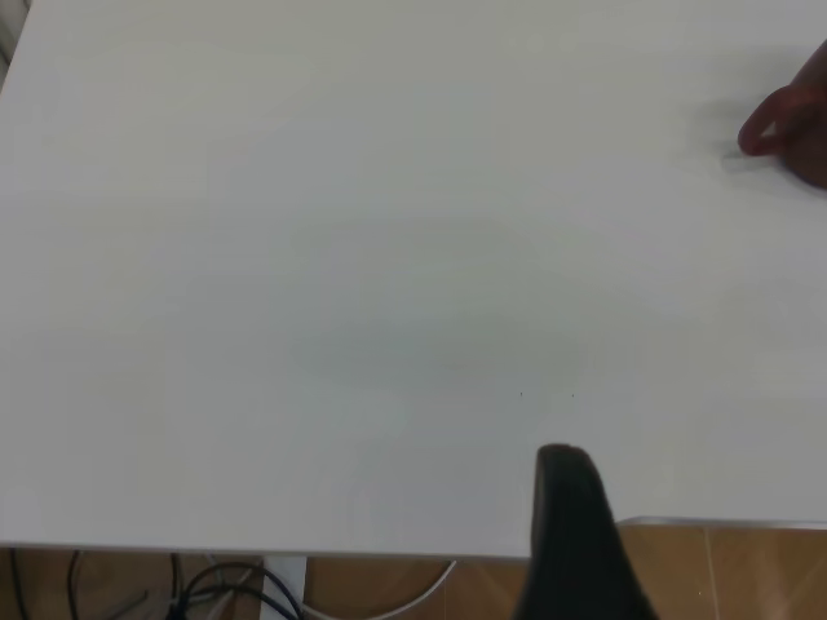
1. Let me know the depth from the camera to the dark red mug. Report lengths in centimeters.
52.6 cm
